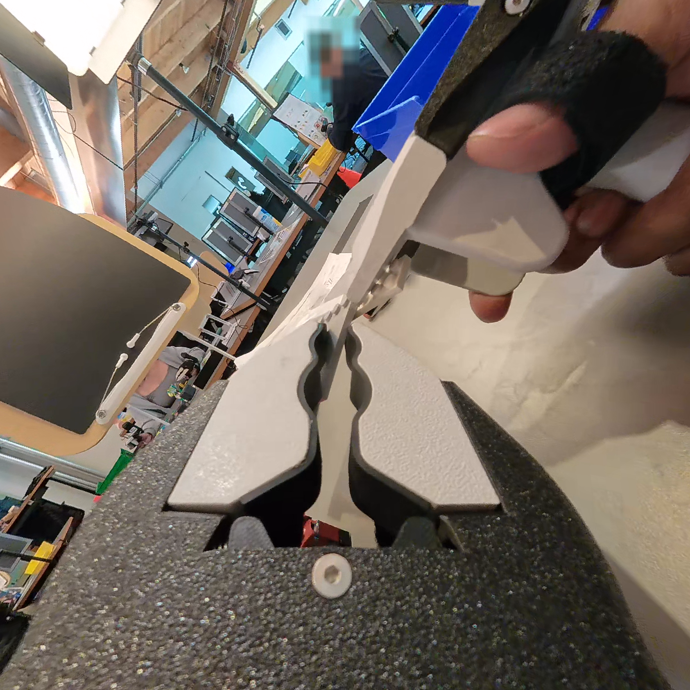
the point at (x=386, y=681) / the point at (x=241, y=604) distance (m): 0.021
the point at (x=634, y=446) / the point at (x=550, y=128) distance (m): 0.119
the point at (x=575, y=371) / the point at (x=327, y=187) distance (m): 2.262
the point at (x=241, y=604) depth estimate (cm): 4.5
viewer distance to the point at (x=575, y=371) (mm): 163
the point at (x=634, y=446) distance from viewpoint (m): 0.130
